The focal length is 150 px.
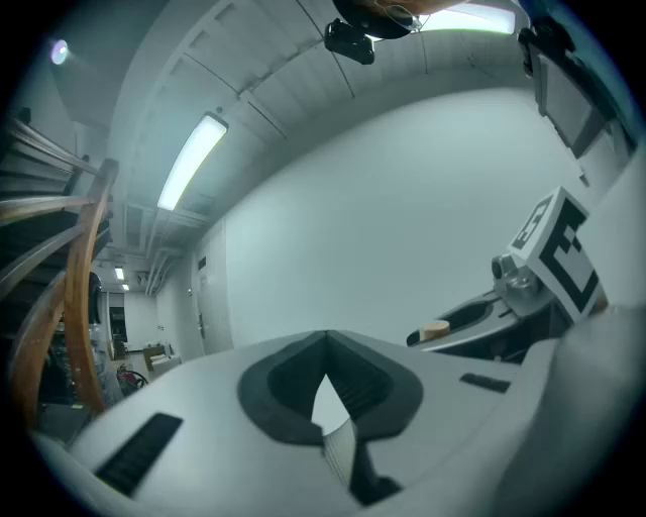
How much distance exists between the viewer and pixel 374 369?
0.190 feet

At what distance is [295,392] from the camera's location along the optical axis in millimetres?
74
